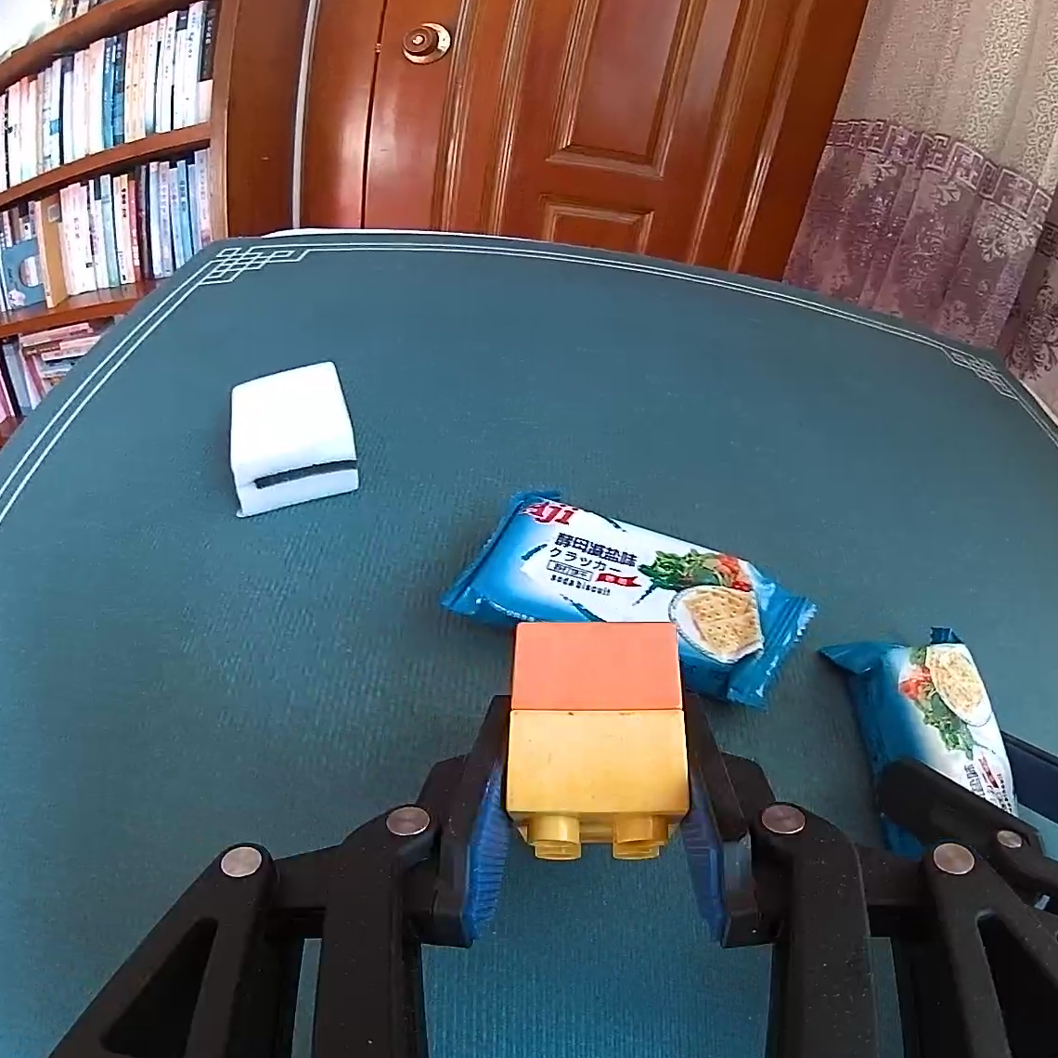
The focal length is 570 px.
[request] If the robot picked up the blue snack packet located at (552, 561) and carried it over to the orange-and-yellow toy block located at (599, 767), would it move up or down in the image?
[reply] down
[request] The gripper's maximum opening is 0.02m. Is the orange-and-yellow toy block located at (599, 767) too wide to go between the fingers? Yes or no?
[reply] yes
[request] Without touching the camera, which way should the teal cloth located at (124, 678) be moved sideways so that it's centred horizontally in the frame?
[reply] right
[request] For the orange-and-yellow toy block located at (599, 767) to end up at the teal cloth located at (124, 678), does it shift right or left?
[reply] left
[request] Tell me: is the blue snack packet closer to or farther from the camera than the orange-and-yellow toy block located at (599, 767)?
[reply] farther
[request] If the robot picked up the blue snack packet, would it need to carry it left or right to reach the teal cloth located at (124, 678)?
[reply] left
